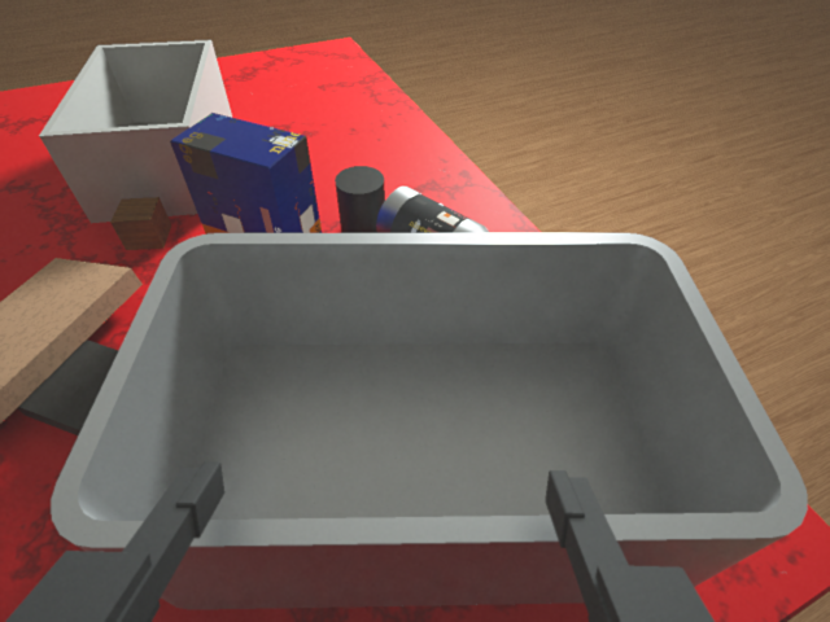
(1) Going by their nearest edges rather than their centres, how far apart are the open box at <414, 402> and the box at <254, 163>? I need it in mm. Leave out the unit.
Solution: 43
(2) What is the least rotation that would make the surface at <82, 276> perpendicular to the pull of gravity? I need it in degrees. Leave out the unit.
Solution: 11
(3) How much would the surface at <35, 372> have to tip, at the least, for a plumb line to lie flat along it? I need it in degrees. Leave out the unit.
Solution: 11
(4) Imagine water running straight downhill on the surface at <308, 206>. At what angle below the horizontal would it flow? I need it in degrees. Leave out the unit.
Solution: 90
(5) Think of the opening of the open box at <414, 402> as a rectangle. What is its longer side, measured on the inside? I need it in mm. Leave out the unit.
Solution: 255
